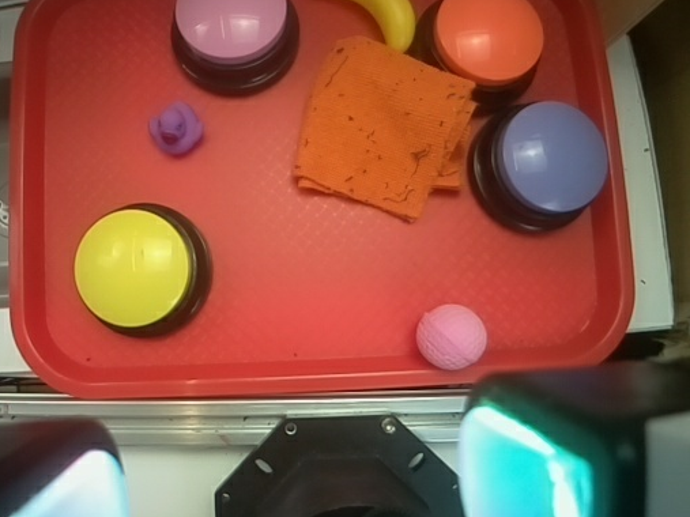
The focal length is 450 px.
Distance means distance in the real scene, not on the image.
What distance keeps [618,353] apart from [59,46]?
454 mm

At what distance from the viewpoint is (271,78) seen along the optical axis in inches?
11.85

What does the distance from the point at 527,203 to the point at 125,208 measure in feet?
0.820

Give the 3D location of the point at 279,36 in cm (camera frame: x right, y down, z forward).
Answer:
(-4.1, -14.1, 28.5)

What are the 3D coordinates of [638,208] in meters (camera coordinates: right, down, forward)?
(0.214, -0.036, 0.336)

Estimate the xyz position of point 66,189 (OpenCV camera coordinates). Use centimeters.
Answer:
(-18.9, -4.8, 28.8)

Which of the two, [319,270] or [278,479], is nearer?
[278,479]

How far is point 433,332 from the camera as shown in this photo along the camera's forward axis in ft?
0.896

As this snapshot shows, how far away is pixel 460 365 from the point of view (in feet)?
0.886

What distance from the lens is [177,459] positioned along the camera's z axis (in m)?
0.275

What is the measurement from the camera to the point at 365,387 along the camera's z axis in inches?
11.12

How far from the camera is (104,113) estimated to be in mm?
296

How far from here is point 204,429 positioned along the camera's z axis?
0.906 ft

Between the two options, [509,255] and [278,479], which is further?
[509,255]

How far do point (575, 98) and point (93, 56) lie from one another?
34.1cm

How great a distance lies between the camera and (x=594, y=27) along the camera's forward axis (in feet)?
1.051

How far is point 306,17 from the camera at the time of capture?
1.037ft

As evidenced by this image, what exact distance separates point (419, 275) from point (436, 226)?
0.114 feet

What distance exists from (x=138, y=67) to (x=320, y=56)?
0.418 feet

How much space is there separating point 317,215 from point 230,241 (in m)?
0.061
